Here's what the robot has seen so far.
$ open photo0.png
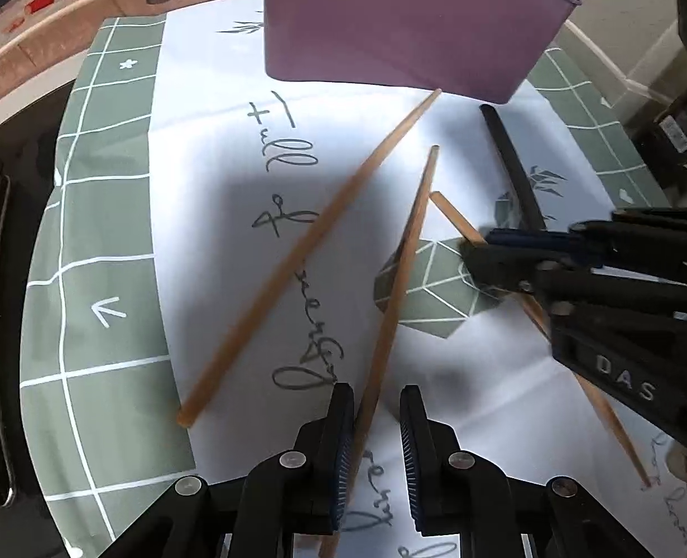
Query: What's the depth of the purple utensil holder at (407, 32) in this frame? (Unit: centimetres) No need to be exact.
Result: 16
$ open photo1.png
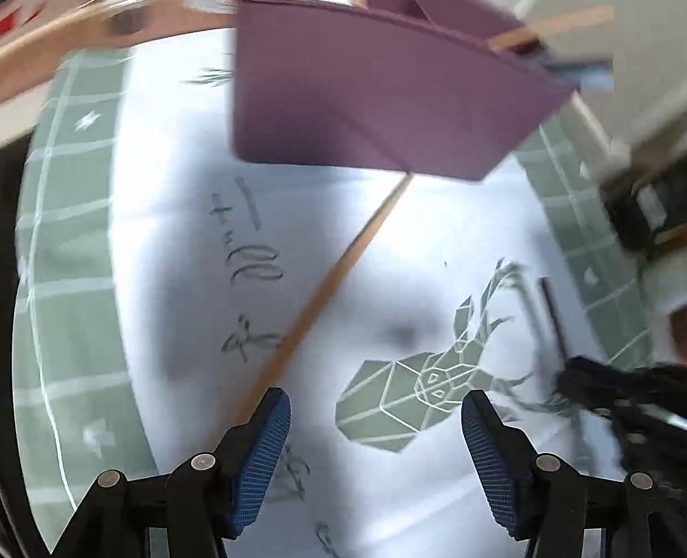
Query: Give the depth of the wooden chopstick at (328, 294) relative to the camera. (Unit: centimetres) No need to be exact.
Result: 18
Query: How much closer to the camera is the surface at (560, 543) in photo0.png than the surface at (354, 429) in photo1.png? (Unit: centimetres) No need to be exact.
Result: 11
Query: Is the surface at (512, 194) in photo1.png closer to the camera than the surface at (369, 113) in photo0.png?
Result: No.
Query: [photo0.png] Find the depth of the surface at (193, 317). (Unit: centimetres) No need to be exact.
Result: 13
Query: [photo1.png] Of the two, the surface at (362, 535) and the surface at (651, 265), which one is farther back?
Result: surface at (651, 265)
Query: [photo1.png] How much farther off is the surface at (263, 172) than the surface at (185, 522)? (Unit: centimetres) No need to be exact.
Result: 14
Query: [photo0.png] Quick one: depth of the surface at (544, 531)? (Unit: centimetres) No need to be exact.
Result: 5
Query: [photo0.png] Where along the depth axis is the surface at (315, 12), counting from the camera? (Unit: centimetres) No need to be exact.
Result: 15
